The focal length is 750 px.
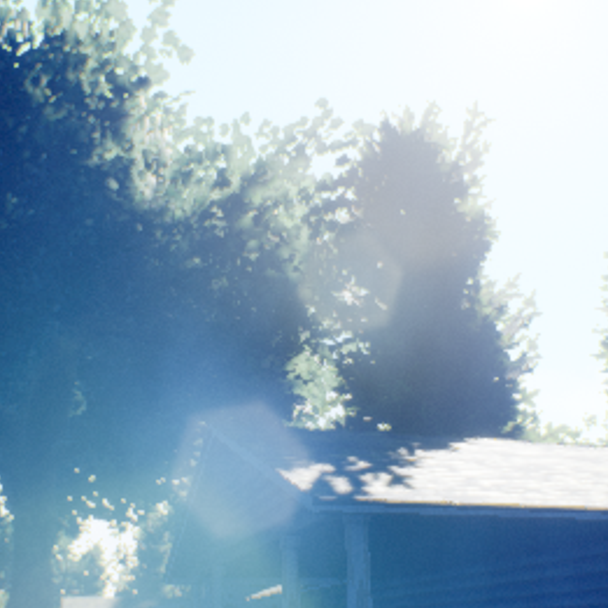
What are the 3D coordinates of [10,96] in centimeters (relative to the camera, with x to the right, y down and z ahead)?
(-861, -596, 2242)

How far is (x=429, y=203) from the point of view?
25971 mm

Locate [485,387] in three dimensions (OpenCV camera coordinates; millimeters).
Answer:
(5439, 2605, 22214)

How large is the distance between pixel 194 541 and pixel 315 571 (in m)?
2.72

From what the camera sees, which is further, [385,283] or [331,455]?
[385,283]

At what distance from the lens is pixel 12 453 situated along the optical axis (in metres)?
30.8

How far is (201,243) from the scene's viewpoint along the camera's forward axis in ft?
82.2

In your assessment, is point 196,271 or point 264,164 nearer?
point 264,164

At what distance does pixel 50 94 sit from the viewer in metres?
29.3

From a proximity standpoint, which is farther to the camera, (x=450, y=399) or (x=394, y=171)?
(x=394, y=171)

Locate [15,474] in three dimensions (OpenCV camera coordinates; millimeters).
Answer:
(-12143, 7256, 30790)

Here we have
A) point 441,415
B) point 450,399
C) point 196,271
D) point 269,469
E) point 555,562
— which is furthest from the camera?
point 196,271

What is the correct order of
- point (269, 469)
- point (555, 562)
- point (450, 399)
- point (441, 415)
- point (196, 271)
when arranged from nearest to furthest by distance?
point (269, 469) → point (555, 562) → point (441, 415) → point (450, 399) → point (196, 271)

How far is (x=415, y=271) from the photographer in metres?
24.4

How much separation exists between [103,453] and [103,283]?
22.7 ft

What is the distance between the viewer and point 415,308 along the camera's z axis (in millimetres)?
22895

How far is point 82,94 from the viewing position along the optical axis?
82.2 feet

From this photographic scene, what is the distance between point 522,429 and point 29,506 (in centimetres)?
2025

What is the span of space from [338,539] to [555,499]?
3404 millimetres

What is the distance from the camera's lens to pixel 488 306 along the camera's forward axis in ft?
75.6

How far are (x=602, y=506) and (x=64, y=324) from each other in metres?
26.5

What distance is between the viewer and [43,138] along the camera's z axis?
24889 millimetres

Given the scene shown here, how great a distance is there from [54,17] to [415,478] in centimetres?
2342
